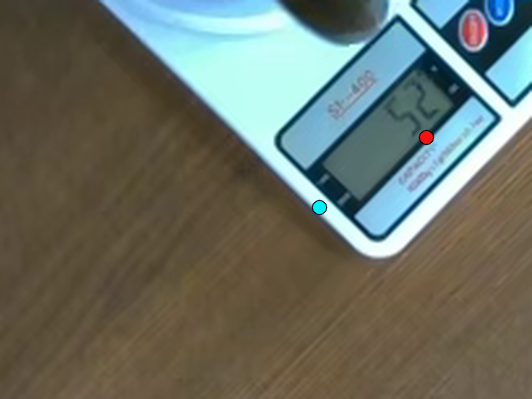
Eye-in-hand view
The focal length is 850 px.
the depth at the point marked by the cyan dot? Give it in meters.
Around 0.319 meters.
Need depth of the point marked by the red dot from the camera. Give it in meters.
Around 0.317 meters.
